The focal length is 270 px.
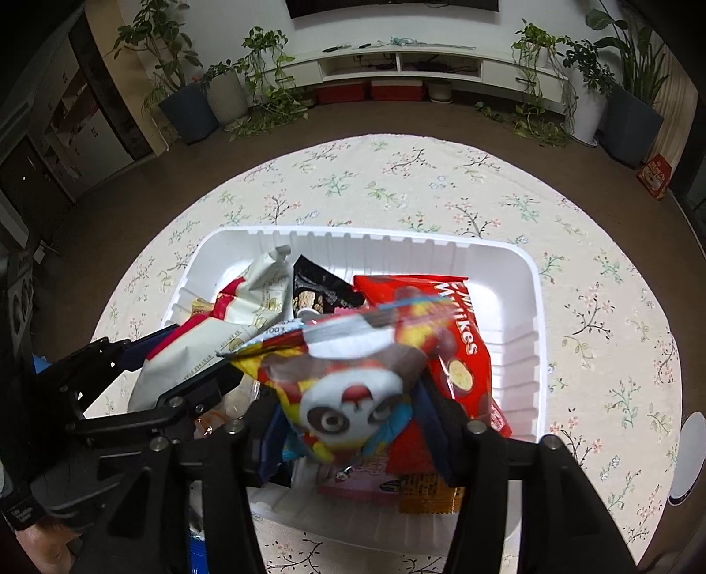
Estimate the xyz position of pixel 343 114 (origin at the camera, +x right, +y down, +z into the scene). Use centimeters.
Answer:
(-6.6, -119.6, 137.0)

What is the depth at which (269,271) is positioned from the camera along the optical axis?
0.573ft

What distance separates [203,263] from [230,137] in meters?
1.935

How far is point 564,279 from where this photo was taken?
17.7 centimetres

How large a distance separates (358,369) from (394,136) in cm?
32.2

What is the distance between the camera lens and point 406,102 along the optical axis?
135.5cm

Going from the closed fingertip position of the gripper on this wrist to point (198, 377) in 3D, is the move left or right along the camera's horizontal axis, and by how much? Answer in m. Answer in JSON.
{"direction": "left", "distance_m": 0.076}

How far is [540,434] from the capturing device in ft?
0.356

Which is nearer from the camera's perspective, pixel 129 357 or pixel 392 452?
pixel 392 452

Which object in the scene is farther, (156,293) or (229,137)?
(229,137)

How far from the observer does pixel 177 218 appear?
30.7 cm

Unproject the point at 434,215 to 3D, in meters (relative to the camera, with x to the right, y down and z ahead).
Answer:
(0.073, -0.083, 0.228)

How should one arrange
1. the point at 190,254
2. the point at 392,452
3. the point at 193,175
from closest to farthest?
the point at 392,452 → the point at 190,254 → the point at 193,175

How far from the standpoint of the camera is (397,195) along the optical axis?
0.245 metres

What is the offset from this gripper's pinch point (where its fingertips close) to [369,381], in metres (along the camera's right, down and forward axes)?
(0.003, -0.014, -0.050)

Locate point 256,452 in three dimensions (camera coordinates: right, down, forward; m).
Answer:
(-0.028, 0.041, 0.065)

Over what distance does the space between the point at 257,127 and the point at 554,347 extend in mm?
1979

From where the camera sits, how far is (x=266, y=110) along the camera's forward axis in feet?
4.781

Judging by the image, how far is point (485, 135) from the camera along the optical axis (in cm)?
107.6

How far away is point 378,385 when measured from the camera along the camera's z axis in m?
0.080

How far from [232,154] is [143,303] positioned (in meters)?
1.581

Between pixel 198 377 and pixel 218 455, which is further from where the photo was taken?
pixel 198 377

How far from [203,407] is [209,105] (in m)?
2.340

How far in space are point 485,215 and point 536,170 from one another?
44.91 inches

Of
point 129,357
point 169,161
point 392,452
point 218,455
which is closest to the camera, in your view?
point 218,455

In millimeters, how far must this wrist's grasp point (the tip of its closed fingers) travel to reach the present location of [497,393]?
95

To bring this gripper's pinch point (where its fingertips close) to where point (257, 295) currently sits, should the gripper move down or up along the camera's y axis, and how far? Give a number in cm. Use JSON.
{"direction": "up", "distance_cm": 4.4}
